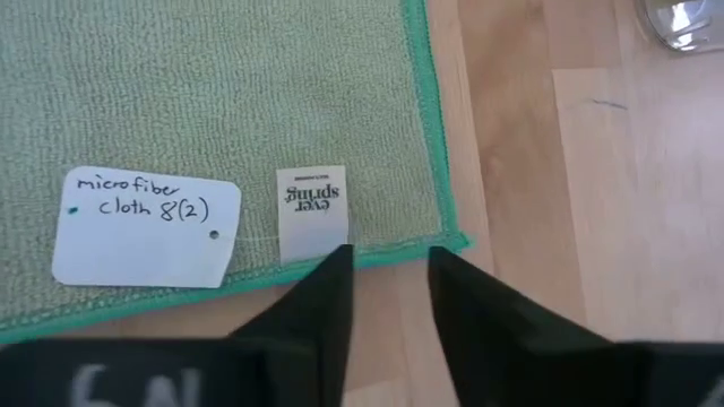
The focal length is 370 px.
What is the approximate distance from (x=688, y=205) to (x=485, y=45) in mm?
149

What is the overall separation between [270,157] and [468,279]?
0.086 metres

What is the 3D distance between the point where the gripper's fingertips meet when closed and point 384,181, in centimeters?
4.9

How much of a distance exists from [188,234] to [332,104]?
71mm

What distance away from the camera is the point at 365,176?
147mm

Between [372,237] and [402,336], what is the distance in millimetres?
42

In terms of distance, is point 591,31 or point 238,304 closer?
point 238,304

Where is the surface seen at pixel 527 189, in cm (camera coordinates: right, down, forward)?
(7.7, -0.7, 17.0)

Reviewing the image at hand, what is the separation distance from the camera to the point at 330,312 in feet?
0.217

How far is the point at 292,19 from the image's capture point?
141 millimetres

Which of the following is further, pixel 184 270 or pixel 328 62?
pixel 328 62

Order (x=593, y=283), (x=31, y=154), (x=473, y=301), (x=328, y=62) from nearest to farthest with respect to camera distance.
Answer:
(x=473, y=301)
(x=31, y=154)
(x=328, y=62)
(x=593, y=283)

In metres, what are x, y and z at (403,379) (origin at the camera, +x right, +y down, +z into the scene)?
(0.017, 0.071, 0.147)

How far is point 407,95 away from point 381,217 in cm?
5.3

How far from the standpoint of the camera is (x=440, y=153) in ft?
0.517

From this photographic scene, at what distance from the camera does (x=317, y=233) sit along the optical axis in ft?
0.458

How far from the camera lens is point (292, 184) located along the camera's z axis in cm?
13.8

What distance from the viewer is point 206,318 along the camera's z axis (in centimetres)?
12.6

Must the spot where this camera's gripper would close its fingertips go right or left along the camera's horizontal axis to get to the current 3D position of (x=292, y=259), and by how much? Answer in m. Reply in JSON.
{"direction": "left", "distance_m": 0.036}

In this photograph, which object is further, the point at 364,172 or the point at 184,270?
the point at 364,172

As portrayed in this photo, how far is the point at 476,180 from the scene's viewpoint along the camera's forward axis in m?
0.162

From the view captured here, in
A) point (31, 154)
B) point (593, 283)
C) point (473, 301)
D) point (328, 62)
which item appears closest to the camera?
point (473, 301)

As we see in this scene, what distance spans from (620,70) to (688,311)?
0.136 metres

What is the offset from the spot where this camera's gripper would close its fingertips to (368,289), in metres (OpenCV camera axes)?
(-0.008, 0.015, 0.035)

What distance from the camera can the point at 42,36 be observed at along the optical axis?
0.384 feet

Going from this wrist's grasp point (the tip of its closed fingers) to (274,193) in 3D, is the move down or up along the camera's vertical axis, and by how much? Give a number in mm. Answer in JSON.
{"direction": "up", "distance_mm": 22}

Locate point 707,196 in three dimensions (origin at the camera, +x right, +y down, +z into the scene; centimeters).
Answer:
(19.7, -0.4, 20.7)
